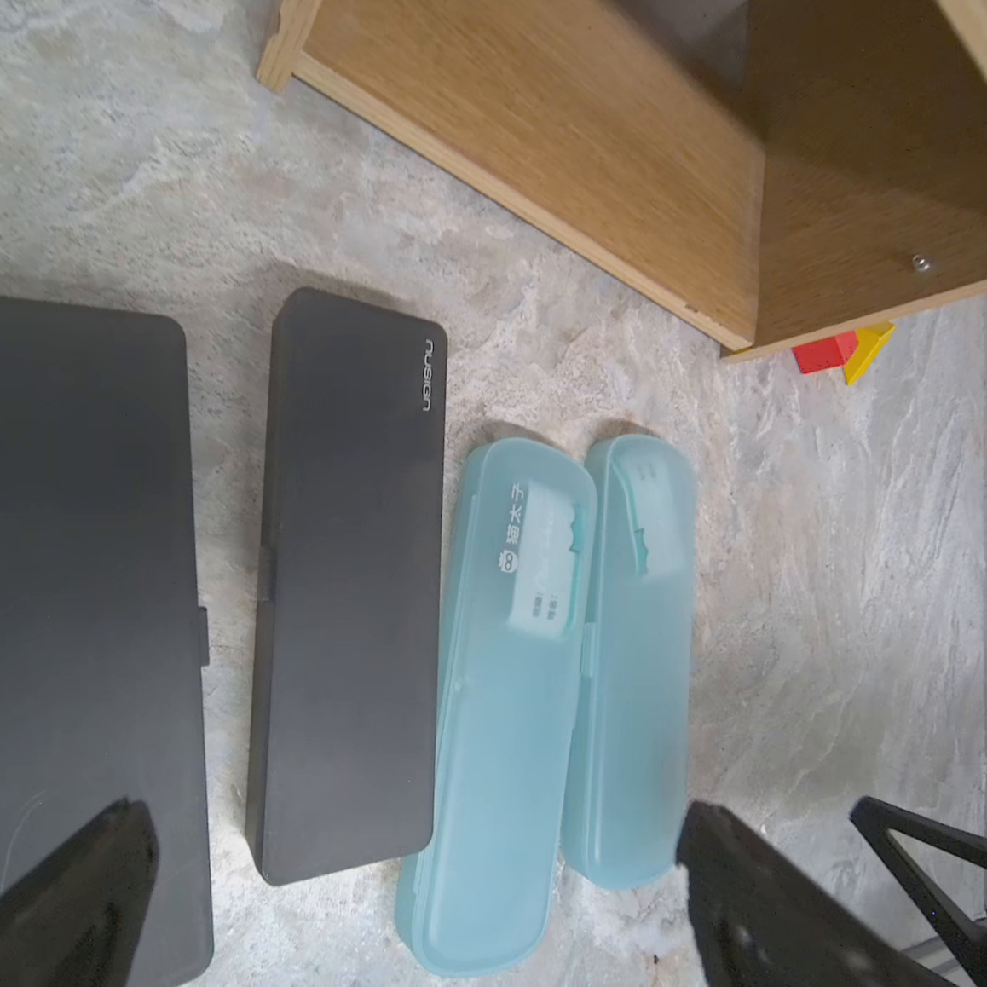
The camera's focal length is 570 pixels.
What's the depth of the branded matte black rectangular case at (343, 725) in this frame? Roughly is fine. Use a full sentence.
The distance between the lens and the branded matte black rectangular case at (343, 725) is 206 mm.
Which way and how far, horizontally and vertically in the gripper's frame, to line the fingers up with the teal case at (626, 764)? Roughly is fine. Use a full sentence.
The alignment correction needed for the teal case at (626, 764) in gripper coordinates is 103 mm right and 154 mm down.
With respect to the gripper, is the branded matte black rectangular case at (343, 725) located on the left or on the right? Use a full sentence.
Relative to the gripper, the branded matte black rectangular case at (343, 725) is on the left.
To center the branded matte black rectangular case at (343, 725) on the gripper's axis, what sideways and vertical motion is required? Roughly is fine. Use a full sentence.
The sideways and vertical offset from the gripper's axis to the branded matte black rectangular case at (343, 725) is 28 mm left and 73 mm down.
